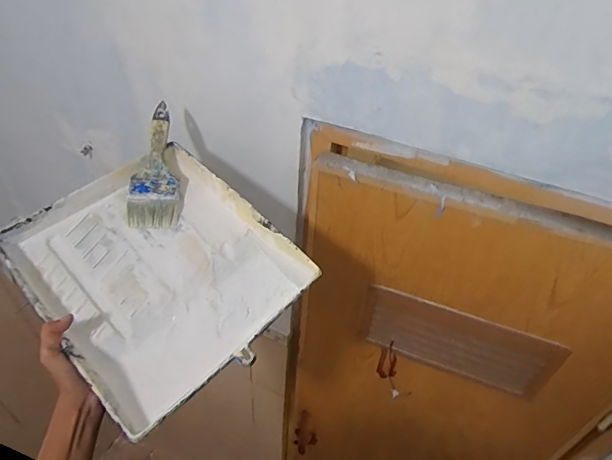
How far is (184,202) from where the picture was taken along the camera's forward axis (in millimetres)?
671

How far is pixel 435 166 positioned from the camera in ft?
2.135

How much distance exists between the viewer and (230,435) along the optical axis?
2123mm

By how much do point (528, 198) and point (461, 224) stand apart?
100mm

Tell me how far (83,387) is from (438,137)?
21.61 inches

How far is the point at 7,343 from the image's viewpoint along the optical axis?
4.556 feet

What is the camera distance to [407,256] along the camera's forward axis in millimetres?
742

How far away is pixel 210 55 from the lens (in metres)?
0.675

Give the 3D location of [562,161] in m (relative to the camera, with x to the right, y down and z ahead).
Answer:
(0.330, -0.088, 0.552)

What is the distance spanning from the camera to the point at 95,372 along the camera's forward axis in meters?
0.500

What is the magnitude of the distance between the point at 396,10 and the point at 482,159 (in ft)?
0.746

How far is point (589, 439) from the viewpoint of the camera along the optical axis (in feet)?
2.824

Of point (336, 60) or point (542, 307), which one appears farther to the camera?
point (542, 307)

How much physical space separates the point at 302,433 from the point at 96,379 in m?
1.119

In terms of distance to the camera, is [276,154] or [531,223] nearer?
[531,223]

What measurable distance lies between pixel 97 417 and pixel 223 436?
71.20 inches

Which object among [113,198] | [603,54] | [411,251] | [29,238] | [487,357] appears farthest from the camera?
[487,357]

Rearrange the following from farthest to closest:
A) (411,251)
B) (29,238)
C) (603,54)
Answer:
(411,251) > (29,238) > (603,54)

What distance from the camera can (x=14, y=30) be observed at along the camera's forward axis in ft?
2.713

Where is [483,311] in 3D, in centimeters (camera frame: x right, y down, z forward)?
(31.6, 14.5, 76.2)

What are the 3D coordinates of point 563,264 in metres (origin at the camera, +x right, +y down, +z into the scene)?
(0.383, 0.051, 0.640)

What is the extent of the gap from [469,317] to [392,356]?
0.817ft
